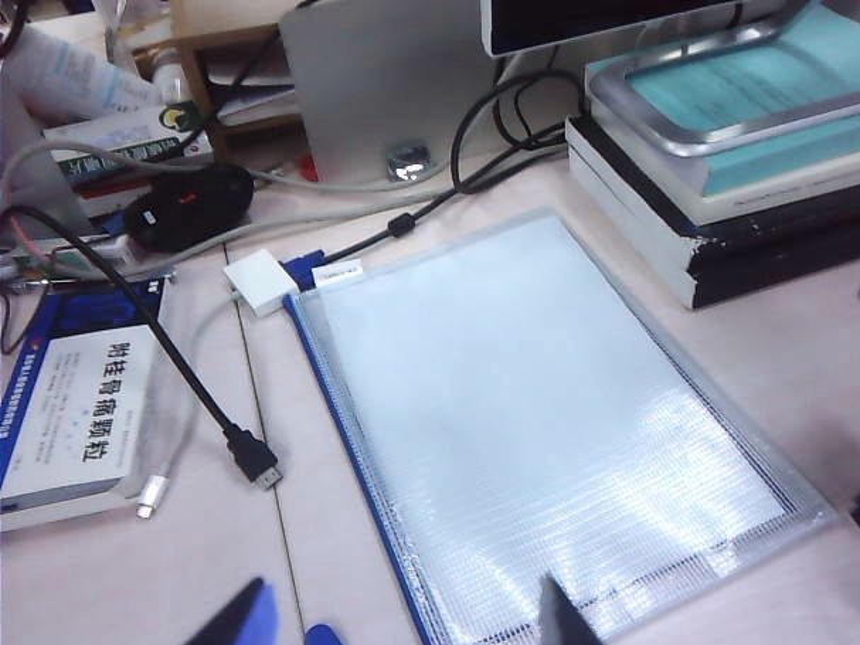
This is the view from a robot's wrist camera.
- Would packing the stacked books away shrink the tally of items left of the gripper in the camera's view?
- no
- On which side of the stacked books, right or left as the camera sees it, should a brace go so it doesn't tip when the gripper pushes it sideways?
- right
